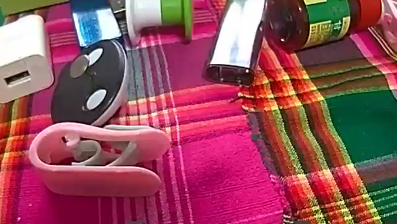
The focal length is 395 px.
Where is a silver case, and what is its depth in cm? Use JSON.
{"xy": [236, 33], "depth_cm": 18.1}
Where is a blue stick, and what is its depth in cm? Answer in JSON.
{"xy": [92, 17], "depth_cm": 18.3}
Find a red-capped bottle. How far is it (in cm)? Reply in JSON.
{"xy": [316, 12], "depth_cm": 16.6}
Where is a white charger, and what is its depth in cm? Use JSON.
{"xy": [18, 57], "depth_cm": 15.7}
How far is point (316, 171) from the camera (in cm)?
14.2
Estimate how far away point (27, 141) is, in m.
0.15
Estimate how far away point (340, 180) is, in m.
0.14
